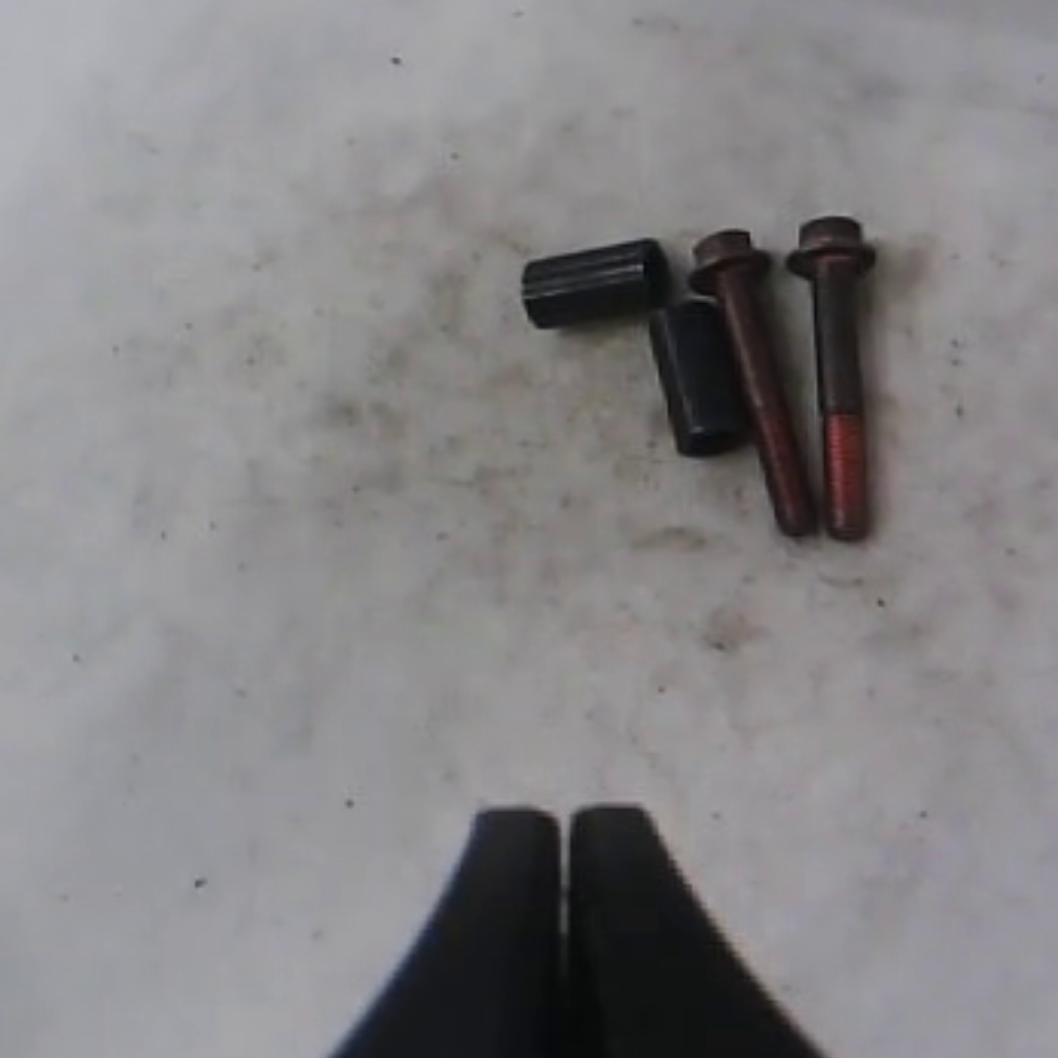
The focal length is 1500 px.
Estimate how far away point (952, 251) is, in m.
0.345
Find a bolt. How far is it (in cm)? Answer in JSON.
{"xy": [727, 275], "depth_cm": 35.4}
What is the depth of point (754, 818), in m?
0.329
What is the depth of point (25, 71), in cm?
50.7
